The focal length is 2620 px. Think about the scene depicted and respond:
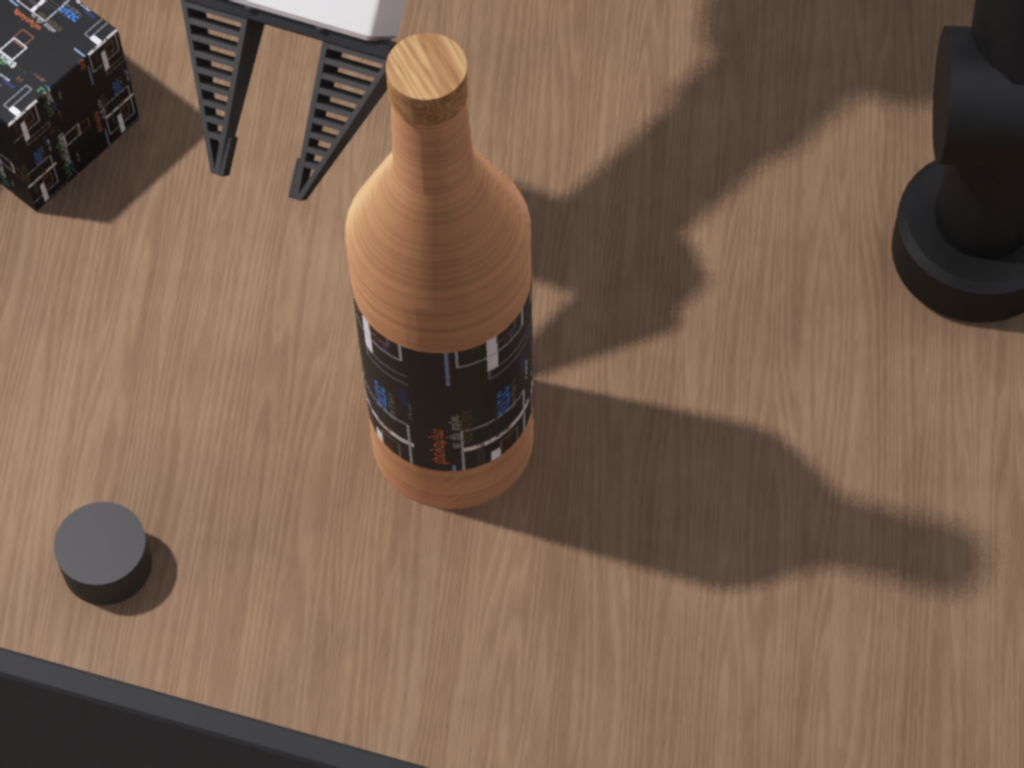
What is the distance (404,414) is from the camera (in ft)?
3.74

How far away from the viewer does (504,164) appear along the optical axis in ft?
4.28

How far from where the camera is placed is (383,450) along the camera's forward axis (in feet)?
3.92

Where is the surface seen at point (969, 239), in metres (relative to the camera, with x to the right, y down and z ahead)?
(0.214, -0.068, 1.223)

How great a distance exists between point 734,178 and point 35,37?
1.140 feet

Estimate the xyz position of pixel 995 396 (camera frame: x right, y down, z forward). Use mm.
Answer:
(229, 6, 1239)

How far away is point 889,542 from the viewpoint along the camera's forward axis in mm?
1204

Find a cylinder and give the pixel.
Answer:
(103, 553)

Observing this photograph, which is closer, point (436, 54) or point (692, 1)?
point (436, 54)

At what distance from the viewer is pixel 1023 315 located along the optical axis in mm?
1260

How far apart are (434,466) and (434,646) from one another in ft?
0.27

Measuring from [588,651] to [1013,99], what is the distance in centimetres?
30.8

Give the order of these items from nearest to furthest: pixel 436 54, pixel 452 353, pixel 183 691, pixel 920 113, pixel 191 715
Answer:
pixel 191 715 < pixel 436 54 < pixel 452 353 < pixel 183 691 < pixel 920 113

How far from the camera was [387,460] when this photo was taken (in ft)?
3.94

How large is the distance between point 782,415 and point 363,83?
267mm

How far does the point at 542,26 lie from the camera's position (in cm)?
134.4

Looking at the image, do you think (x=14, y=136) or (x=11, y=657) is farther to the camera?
(x=14, y=136)

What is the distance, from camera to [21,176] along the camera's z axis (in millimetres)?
1269
